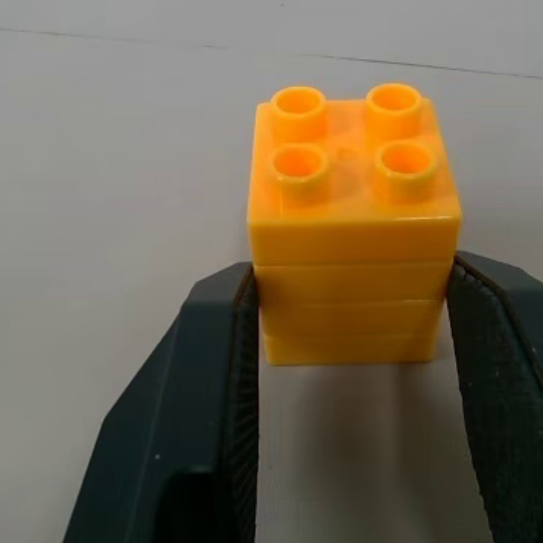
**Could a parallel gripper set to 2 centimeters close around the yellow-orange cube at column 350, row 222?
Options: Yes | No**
No

